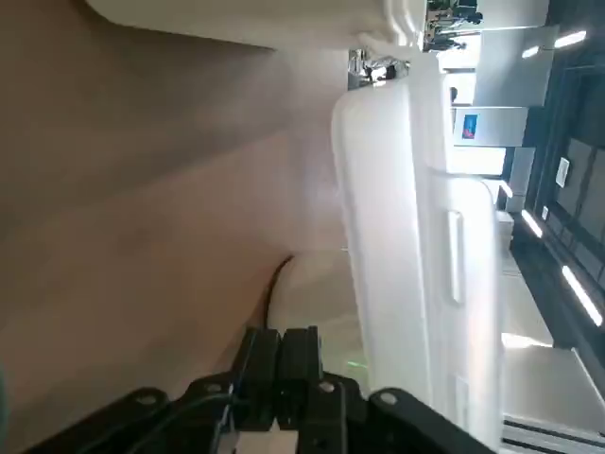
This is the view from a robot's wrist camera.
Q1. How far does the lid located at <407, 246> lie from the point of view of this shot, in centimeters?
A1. Somewhere near 11.2 centimeters.

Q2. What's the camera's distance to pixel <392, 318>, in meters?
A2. Its depth is about 0.125 meters.

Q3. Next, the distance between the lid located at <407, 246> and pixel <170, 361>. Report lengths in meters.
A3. Roughly 0.143 meters in a straight line.

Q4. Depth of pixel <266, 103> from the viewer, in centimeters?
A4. About 27.9 centimeters.

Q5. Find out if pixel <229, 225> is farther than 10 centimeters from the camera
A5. yes

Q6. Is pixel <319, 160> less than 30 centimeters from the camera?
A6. no

